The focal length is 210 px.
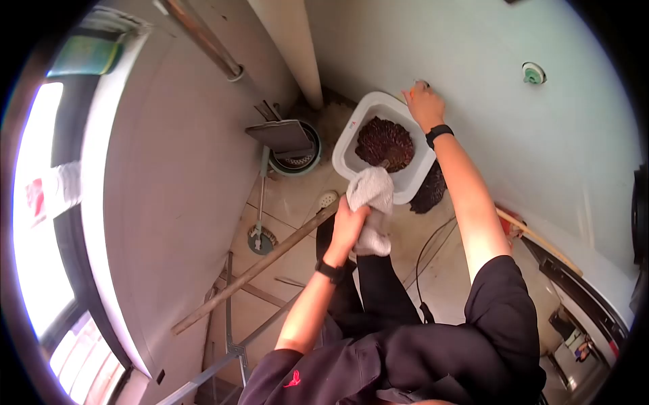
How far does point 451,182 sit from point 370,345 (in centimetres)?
29.7

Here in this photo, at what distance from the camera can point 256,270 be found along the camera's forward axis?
552 mm

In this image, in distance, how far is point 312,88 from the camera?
0.61m

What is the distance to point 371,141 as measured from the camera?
0.78m

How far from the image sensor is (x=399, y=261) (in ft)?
4.08

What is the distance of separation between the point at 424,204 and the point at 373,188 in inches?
31.13

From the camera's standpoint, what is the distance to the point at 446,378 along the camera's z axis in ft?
0.41

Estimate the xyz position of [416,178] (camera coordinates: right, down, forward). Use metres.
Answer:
(0.316, -0.145, 0.718)

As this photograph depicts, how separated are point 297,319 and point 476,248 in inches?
12.43

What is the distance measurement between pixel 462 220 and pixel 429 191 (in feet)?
2.60

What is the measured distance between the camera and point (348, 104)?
94.5cm

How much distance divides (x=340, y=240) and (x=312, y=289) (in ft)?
0.34

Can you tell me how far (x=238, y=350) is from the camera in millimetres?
633

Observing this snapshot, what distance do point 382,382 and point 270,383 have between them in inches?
5.79

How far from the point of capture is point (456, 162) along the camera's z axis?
0.30m

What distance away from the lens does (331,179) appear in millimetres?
1049

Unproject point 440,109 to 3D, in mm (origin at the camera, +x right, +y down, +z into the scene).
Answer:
(240, -240, 369)

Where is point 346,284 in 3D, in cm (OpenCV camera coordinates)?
(5.0, 22.6, 67.7)
